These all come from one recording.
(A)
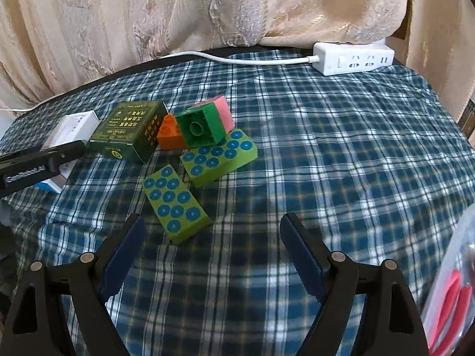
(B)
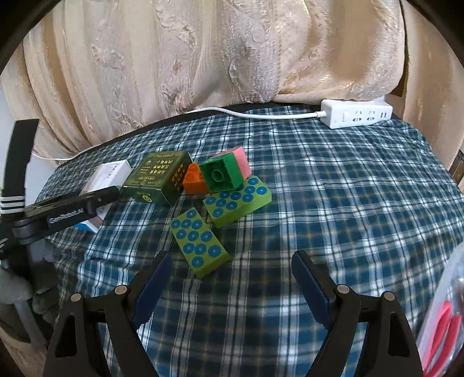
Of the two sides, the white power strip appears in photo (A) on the right.
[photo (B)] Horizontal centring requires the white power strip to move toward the left.
